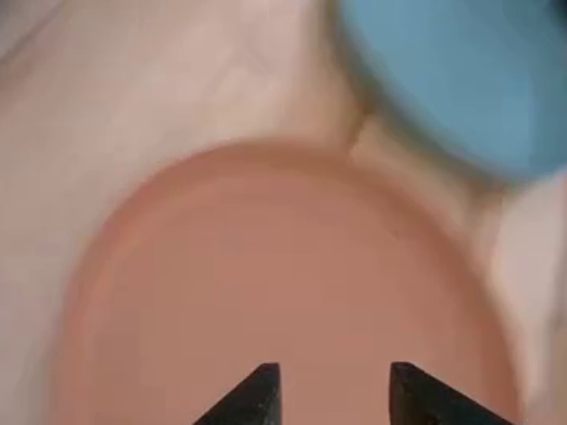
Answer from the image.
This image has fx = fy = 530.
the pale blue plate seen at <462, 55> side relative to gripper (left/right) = right
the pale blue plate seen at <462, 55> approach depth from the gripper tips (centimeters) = 20.7
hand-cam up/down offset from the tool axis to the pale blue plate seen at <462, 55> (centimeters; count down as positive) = -7.5
